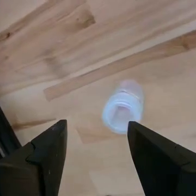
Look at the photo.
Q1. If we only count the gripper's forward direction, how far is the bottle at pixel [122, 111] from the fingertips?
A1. 3.3 cm

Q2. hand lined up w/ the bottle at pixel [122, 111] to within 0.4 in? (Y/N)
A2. N

